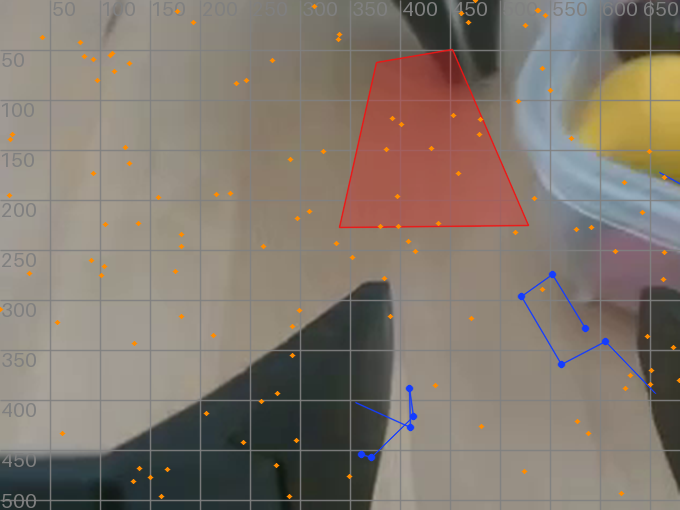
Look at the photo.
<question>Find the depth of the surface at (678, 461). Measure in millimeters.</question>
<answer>Its depth is about 87 mm.</answer>
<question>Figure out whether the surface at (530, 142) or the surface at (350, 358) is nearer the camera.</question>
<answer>The surface at (350, 358) is closer.</answer>
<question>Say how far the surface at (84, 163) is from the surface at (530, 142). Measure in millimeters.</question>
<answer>It comes to 149 mm.</answer>
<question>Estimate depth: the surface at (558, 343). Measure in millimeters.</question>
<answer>192 mm.</answer>
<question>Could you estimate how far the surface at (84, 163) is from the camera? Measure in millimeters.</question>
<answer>I'd say 235 mm.</answer>
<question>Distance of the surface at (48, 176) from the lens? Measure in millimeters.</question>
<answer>233 mm or so.</answer>
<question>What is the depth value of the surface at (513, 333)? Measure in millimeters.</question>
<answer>The camera is 194 mm from the surface at (513, 333).</answer>
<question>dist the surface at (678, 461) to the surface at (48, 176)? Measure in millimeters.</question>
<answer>It's about 204 mm.</answer>
